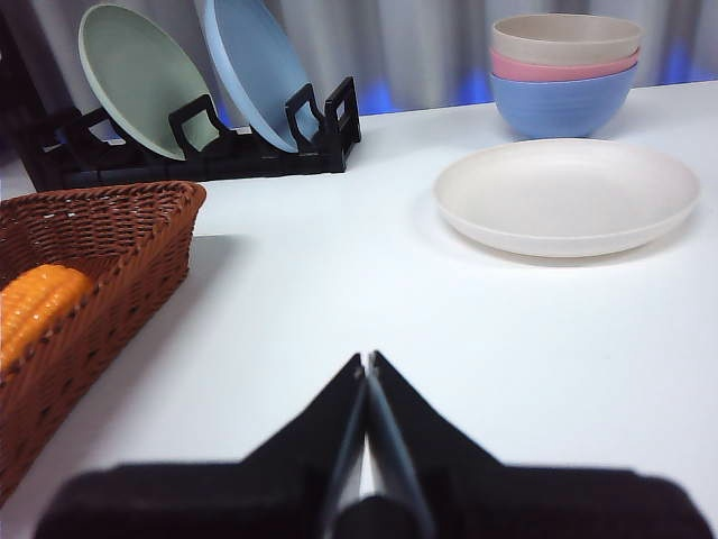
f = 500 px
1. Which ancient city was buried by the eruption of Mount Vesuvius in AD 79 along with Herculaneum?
The city of Pompeii was buried in that eruption.
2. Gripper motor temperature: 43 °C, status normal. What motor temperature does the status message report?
43 °C
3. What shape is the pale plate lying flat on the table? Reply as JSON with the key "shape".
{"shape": "round"}
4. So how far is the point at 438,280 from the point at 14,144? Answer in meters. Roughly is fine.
0.58 m.
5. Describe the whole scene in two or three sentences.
A white table holds a black rack with a green and a blue plate, a stack of bowls, and a pale plate lying flat. On the left is a brown woven basket with corn inside, and dark gripper fingers reach in from the bottom. A pale curtain hangs in the background.
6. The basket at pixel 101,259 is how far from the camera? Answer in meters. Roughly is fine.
0.44 m.
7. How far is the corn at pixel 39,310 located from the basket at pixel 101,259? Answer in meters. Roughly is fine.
0.17 m.
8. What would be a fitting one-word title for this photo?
Tableware
